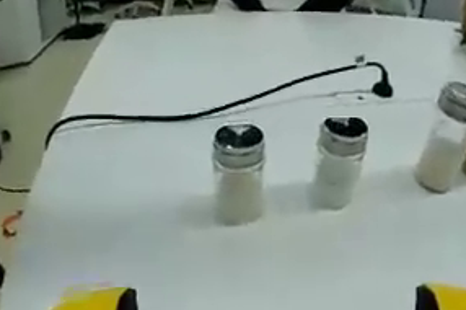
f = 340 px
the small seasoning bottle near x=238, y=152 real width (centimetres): 4.0
